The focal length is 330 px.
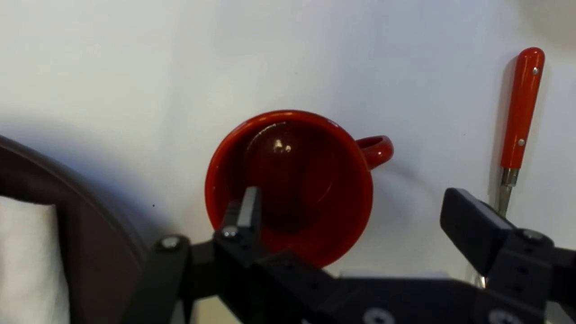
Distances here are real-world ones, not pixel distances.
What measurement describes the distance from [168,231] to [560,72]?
1.065 ft

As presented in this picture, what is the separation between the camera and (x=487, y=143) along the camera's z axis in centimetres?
25.4

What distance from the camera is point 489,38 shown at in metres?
0.241

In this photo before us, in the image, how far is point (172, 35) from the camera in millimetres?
244

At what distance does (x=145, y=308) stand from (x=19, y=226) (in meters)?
0.235

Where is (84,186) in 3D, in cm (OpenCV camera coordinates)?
(-14.0, 1.6, 22.8)

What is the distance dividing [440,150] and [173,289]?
0.229 m

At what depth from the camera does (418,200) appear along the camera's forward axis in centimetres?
26.3

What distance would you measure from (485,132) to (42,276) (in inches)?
14.14

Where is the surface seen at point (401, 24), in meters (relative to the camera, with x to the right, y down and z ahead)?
(0.082, -0.101, 0.240)

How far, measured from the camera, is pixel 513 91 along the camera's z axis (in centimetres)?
24.0

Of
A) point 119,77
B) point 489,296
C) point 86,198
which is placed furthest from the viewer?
point 119,77

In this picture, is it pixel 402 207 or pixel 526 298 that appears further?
pixel 402 207

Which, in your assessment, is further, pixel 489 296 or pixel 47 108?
pixel 47 108

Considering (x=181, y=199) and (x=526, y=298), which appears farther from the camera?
(x=181, y=199)

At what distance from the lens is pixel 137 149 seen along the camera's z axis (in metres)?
0.260

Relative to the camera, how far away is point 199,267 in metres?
0.107

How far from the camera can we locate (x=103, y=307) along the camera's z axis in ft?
0.921

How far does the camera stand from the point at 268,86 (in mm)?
249

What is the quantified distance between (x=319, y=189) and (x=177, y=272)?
0.164 m

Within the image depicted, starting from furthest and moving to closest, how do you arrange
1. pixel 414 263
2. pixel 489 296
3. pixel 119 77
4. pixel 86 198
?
pixel 414 263 → pixel 119 77 → pixel 86 198 → pixel 489 296

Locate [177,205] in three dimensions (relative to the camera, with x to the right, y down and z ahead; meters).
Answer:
(-0.090, 0.034, 0.267)

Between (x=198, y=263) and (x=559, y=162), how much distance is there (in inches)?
11.17
